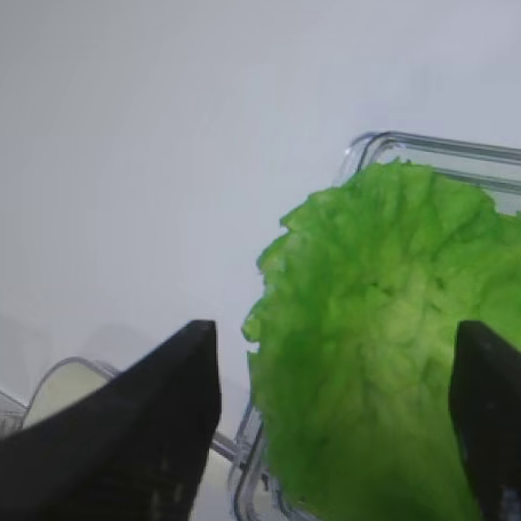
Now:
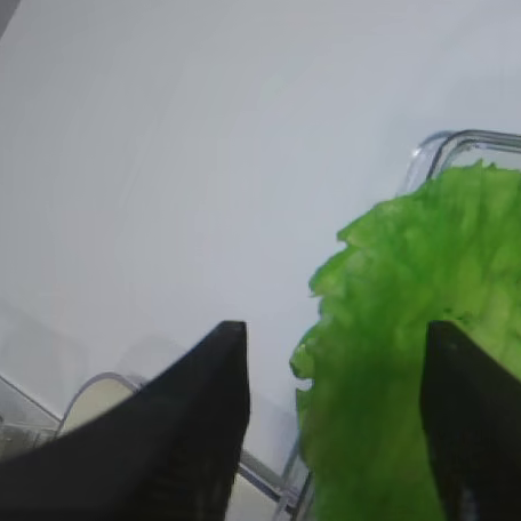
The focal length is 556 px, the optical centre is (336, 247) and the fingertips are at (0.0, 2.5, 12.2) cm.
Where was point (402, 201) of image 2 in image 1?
[333, 192]
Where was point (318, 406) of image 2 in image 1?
[265, 363]
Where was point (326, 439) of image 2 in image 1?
[272, 389]
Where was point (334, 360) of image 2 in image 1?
[277, 323]
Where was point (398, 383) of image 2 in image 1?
[331, 342]
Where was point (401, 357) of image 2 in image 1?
[333, 321]
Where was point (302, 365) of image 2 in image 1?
[251, 330]
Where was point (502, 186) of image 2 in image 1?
[417, 179]
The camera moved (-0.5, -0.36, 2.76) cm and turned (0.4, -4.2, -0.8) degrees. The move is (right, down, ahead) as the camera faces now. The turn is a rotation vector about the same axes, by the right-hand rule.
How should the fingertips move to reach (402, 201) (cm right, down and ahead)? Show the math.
Same point in image 1: (333, 192)
Lens distortion: small
Without the rotation = (333, 192) rotated by (-0.4, 4.2, 0.8) degrees = (375, 196)
Shift in x = 375 − 402 = -27 px
Pixels from centre = 375 − 336 = 39 px
Depth = (focal length × move right − pixels from centre × move ahead) / shift = (556 × (-0.5) − 39 × 2.76) / (-27) = (-278 − 107.64) / (-27) = -385.64 / (-27) = 14.3 cm
Right of the camera = (x − centre x) × depth / focal length = (402 − 336) × 14.3 / 556 = 1.7 cm
Down from the camera = (y − centre y) × depth / focal length = (201 − 247) × 14.3 / 556 = -1.2 cm
From the fingertips = (right, down, depth) − fingertips = (1.7, -1.2, 14.3) − (0.0, 2.5, 12.2) = (1.7, -3.7, 2.1) cm
Between the fingers? no
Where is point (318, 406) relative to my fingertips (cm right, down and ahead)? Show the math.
Same point in image 1: (265, 363)
Lens distortion: small
Without the rotation = (265, 363) rotated by (-0.4, 4.2, 0.8) degrees = (304, 366)
Shift in y = 366 − 406 = -40 px
Pixels from centre = 366 − 247 = 119 px
Depth = (focal length × move down − pixels from centre × move ahead) / shift = (556 × (-0.36) − 119 × 2.76) / (-40) = (-200.16 − 328.44) / (-40) = -528.6 / (-40) = 13.2 cm
Right of the camera = (x − centre x) × depth / focal length = (318 − 336) × 13.2 / 556 = -0.4 cm
Down from the camera = (y − centre y) × depth / focal length = (406 − 247) × 13.2 / 556 = 3.8 cm
From the fingertips = (right, down, depth) − fingertips = (-0.4, 3.8, 13.2) − (0.0, 2.5, 12.2) = (-0.4, 1.3, 1.0) cm
Between the fingers? maybe
